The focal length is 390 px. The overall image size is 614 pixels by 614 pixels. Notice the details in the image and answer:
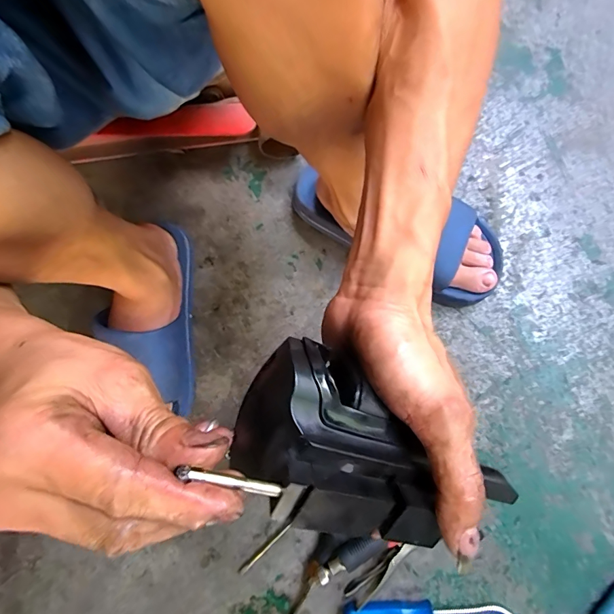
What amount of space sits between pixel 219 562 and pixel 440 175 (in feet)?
1.65

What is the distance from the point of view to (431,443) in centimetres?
17.7

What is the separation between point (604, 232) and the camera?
19.71 inches

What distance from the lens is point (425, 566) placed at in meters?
0.46

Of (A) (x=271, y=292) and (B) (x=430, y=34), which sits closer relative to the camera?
(B) (x=430, y=34)

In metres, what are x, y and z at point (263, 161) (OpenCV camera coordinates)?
(-0.061, -0.205, 0.549)

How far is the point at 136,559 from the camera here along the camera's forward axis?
50.5 centimetres

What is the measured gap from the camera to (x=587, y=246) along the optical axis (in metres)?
0.50

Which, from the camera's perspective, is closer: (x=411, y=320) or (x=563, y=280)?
(x=411, y=320)

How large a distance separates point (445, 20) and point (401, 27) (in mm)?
25

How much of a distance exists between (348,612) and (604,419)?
1.230 feet

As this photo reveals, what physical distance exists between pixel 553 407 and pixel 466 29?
16.89 inches

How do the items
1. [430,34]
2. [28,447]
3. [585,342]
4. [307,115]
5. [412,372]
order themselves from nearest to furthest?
1. [28,447]
2. [412,372]
3. [430,34]
4. [307,115]
5. [585,342]

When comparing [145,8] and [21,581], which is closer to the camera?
[145,8]

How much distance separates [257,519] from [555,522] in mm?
352

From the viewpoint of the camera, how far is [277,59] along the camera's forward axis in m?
0.21

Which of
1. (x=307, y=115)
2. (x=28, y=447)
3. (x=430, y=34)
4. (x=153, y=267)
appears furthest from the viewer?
(x=153, y=267)

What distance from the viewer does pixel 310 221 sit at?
1.722 ft

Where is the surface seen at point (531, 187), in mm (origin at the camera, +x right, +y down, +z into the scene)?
(299, -160, 512)

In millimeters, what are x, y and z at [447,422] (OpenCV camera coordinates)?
(64, 52, 175)

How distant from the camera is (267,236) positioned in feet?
1.77

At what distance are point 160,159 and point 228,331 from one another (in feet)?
0.88

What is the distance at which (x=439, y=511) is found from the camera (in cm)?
17.4
